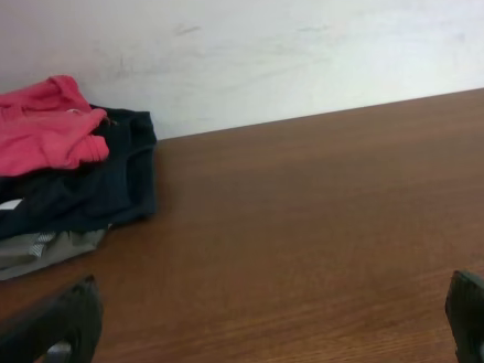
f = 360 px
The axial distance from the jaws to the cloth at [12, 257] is 20.1 centimeters.
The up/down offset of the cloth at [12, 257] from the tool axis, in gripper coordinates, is 16.2 centimeters down.
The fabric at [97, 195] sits 33.6 centimeters from the gripper's fingertips.
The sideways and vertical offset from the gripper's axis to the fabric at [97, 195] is 18.8 centimeters to the left and 12.1 centimeters down.
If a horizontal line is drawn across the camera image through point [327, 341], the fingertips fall above it.
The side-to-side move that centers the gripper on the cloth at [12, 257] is 25.9 centimeters to the left.
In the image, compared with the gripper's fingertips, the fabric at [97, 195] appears higher.
